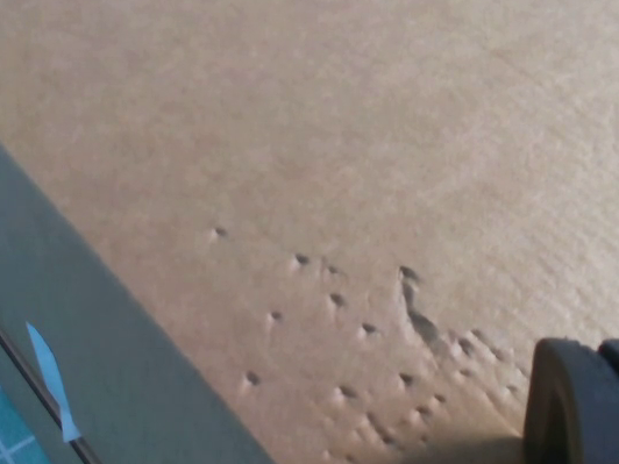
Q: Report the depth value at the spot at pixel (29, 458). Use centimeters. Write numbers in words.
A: thirty-seven centimetres
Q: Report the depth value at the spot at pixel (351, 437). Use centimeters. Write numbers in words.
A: eleven centimetres
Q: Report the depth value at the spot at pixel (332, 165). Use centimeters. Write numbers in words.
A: fourteen centimetres
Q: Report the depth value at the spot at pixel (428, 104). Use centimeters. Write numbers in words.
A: sixteen centimetres
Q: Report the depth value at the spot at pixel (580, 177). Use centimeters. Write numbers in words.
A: fifteen centimetres
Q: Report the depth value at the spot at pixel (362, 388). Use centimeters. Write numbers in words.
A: twelve centimetres
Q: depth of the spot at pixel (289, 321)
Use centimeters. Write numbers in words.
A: twelve centimetres
